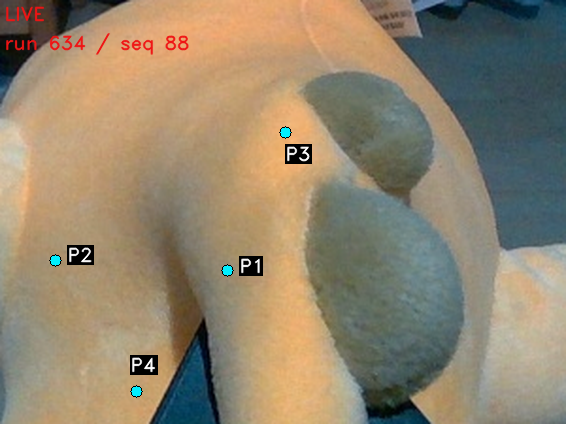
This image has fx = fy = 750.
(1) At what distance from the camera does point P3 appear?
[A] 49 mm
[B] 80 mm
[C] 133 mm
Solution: [B] 80 mm
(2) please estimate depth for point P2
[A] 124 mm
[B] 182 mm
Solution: [A] 124 mm
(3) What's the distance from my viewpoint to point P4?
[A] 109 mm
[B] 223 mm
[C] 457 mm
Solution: [A] 109 mm
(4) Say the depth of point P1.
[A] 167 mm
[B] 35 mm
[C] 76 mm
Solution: [C] 76 mm
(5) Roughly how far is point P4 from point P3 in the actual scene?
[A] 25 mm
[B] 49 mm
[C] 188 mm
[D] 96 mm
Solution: [B] 49 mm
